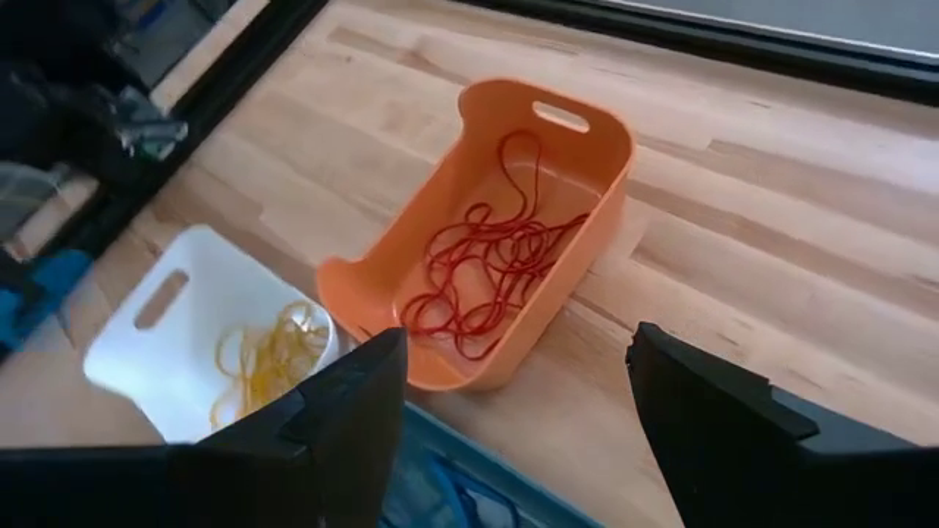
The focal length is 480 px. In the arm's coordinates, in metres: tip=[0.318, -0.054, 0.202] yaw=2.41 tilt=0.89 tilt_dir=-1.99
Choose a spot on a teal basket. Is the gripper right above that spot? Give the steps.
Teal basket: at (455, 490)
Going straight down, the gripper lands at: (621, 447)
Gap right in the picture ~ -0.106 m
Gap up in the picture ~ -0.023 m
Picture right, in the arm's axes = (cos(yaw), sin(yaw)) = (cos(2.41), sin(2.41)) = (-0.744, 0.668)
Picture up, in the arm's axes = (-sin(yaw), cos(yaw)) = (-0.668, -0.744)
Move = gap right * picture right + gap up * picture up = -0.106 * (-0.744, 0.668) + (-0.023) * (-0.668, -0.744) = (0.094, -0.054) m
Goal = tip + move = (0.318, -0.054) + (0.094, -0.054) = (0.412, -0.108) m
Distance to move = sqrt(0.094**2 + (-0.054)**2) = 0.108 m
Lined up (within 0.02 m)? 0.108 >= 0.02, so no
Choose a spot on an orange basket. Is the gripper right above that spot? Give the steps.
Orange basket: at (370, 285)
Going straight down, the gripper lands at: (621, 447)
Gap right in the picture ~ -0.164 m
Gap up in the picture ~ 0.116 m
Picture right, in the arm's axes = (cos(yaw), sin(yaw)) = (cos(2.41), sin(2.41)) = (-0.744, 0.668)
Picture up, in the arm's axes = (-sin(yaw), cos(yaw)) = (-0.668, -0.744)
Move = gap right * picture right + gap up * picture up = -0.164 * (-0.744, 0.668) + 0.116 * (-0.668, -0.744) = (0.045, -0.196) m
Goal = tip + move = (0.318, -0.054) + (0.045, -0.196) = (0.363, -0.250) m
Distance to move = sqrt(0.045**2 + (-0.196)**2) = 0.201 m
Lined up (within 0.02 m)? 0.201 >= 0.02, so no
